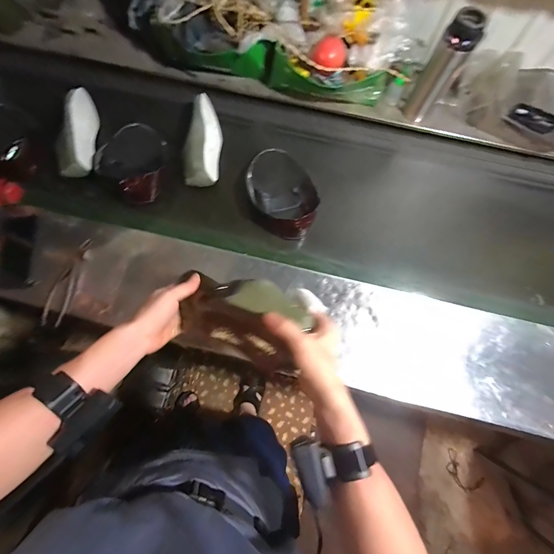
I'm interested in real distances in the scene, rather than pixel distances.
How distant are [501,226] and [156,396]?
1.519m

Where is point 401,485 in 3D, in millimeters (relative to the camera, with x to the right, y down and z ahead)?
(574, 965, 1266)

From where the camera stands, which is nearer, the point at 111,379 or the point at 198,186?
the point at 111,379

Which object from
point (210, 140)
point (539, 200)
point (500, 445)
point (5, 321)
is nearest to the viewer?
point (210, 140)

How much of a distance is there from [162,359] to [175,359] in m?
0.064

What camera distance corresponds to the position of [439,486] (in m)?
1.229

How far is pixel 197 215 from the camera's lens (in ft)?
2.421

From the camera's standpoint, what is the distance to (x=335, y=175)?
97.4cm

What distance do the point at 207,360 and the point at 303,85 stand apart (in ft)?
4.163

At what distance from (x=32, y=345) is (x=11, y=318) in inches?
5.47

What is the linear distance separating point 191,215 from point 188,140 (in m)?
0.184

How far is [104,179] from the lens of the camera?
0.734 metres

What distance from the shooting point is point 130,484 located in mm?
393

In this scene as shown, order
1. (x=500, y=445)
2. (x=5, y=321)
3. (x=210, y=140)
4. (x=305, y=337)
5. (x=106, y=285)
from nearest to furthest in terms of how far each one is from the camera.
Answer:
1. (x=305, y=337)
2. (x=106, y=285)
3. (x=210, y=140)
4. (x=5, y=321)
5. (x=500, y=445)

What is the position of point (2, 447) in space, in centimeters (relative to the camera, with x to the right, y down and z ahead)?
(-27.2, 16.8, 27.1)

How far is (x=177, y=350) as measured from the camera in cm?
142.6

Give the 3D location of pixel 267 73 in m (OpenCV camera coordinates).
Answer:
(-0.026, -0.560, 0.753)

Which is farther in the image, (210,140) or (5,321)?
(5,321)

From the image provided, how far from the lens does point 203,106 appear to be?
0.694 metres

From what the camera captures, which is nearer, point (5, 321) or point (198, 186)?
point (198, 186)

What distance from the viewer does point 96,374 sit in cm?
34.4

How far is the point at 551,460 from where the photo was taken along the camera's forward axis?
1042mm

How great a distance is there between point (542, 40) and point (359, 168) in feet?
1.683
